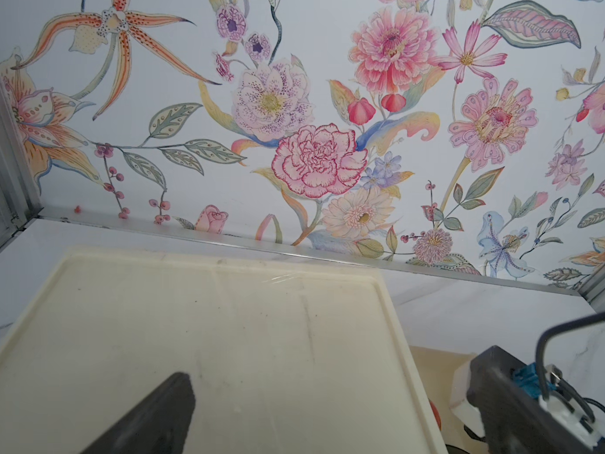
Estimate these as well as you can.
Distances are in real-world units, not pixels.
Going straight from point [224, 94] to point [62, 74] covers 201 millimetres.
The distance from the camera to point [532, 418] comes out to 67 millimetres.
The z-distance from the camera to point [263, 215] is 554 millimetres.
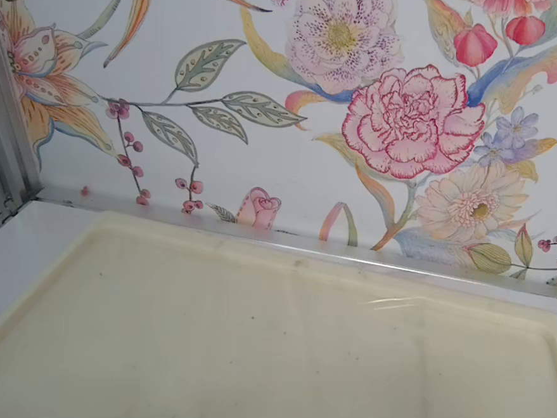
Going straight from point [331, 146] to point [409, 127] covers 94 millimetres.
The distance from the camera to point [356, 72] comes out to 452 millimetres.
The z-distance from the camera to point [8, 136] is 574 millimetres.
